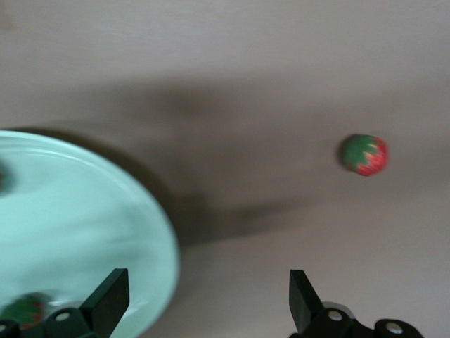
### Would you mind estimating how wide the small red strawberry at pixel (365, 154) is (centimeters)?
3.8 centimeters

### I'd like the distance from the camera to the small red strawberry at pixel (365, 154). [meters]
0.213 meters

